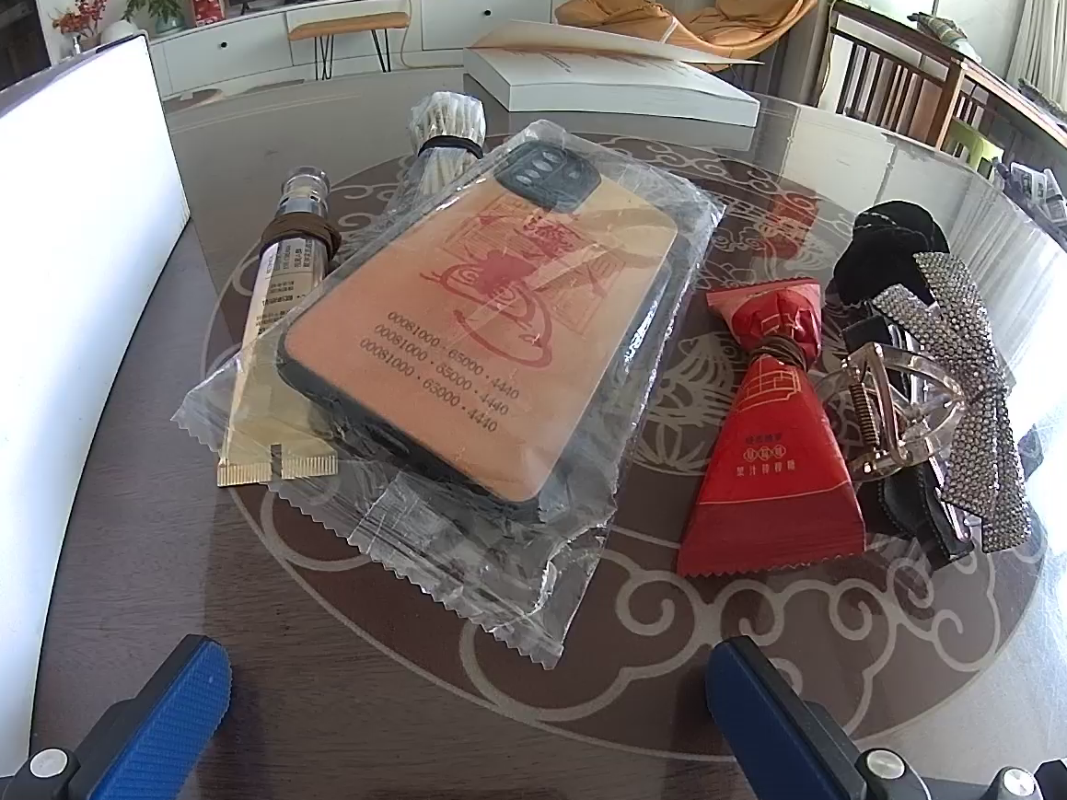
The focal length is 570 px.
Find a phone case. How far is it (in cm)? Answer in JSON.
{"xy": [470, 342], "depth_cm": 13.6}
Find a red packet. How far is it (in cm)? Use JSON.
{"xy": [778, 500], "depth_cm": 11.0}
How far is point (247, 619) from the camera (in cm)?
11.6
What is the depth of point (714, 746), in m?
0.10
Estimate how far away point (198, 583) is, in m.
0.12
